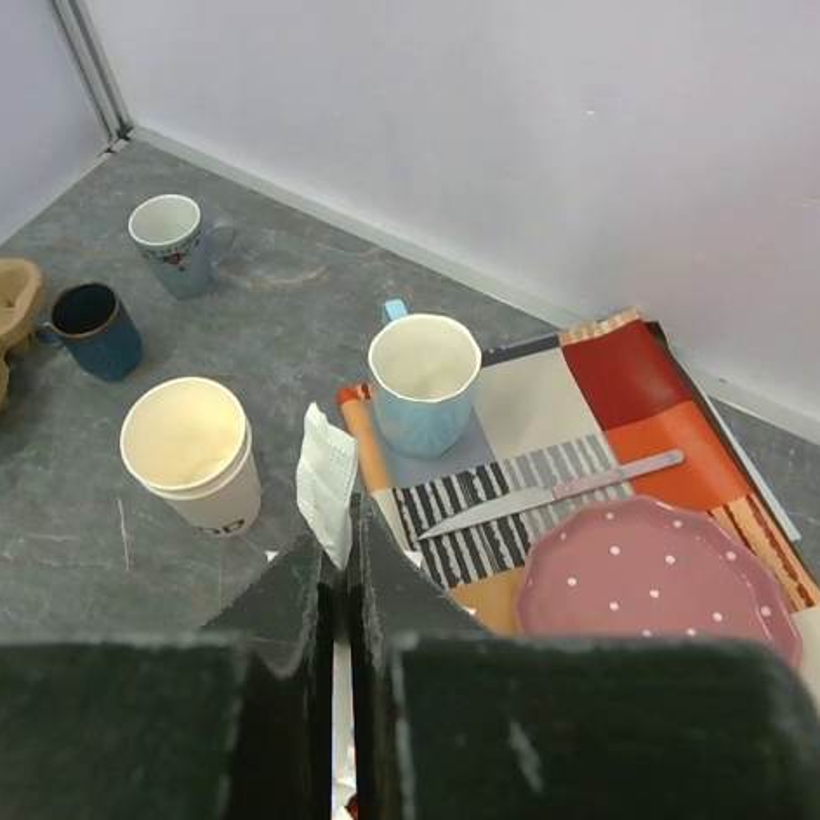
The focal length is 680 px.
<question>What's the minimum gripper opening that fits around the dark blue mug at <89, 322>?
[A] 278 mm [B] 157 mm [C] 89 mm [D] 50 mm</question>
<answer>C</answer>
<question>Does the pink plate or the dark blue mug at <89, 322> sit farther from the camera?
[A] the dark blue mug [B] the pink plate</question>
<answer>A</answer>
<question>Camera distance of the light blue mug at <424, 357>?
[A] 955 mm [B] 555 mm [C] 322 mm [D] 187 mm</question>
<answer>B</answer>
